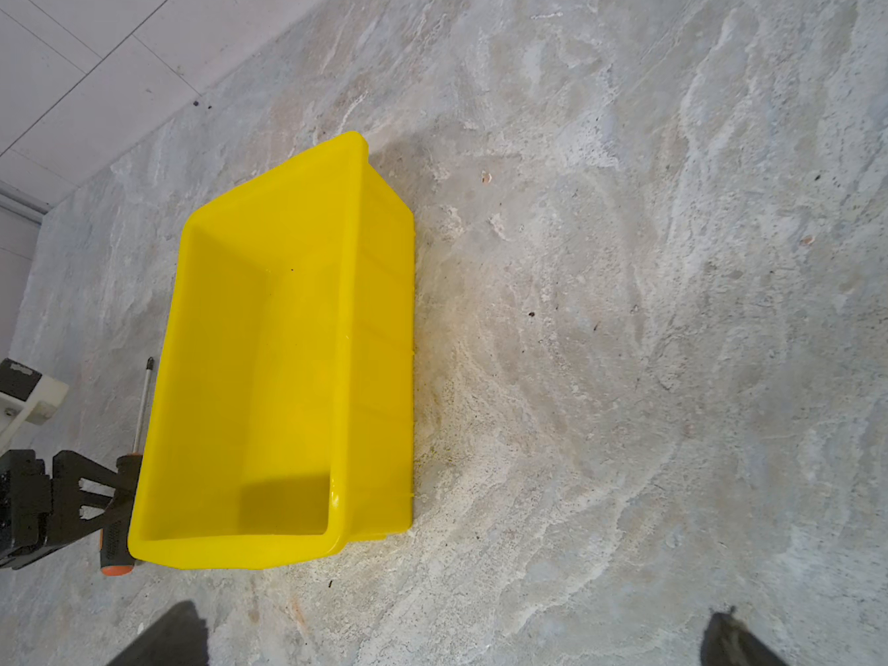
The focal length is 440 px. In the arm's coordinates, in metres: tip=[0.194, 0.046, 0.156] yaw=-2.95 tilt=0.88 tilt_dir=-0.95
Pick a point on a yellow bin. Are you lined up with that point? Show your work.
Yellow bin: at (385, 342)
Where the gripper would land if lowered straight down: (610, 569)
Error right in the picture ~ -0.123 m
Error up in the picture ~ 0.123 m
Picture right, in the arm's axes = (cos(yaw), sin(yaw)) = (cos(-2.95), sin(-2.95)) = (-0.982, -0.190)
Picture up, in the arm's axes = (-sin(yaw), cos(yaw)) = (0.190, -0.982)
Move = error right * picture right + error up * picture up = -0.123 * (-0.982, -0.190) + 0.123 * (0.190, -0.982) = (0.144, -0.097) m
New position = tip + move = (0.194, 0.046) + (0.144, -0.097) = (0.338, -0.051) m
Length of the move = sqrt(0.144**2 + (-0.097)**2) = 0.174 m
Lined up (within 0.02 m)? 0.174 >= 0.02, so no
